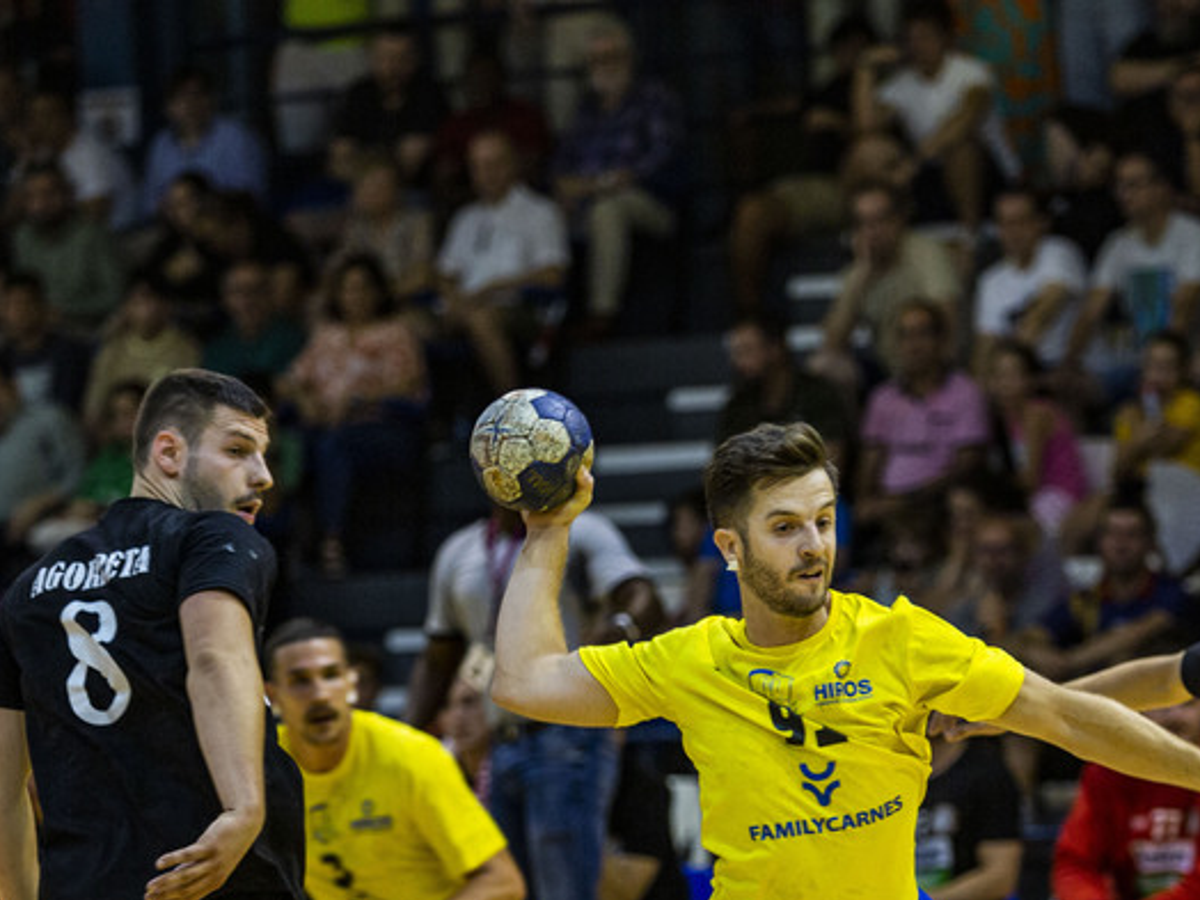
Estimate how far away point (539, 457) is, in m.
10.18
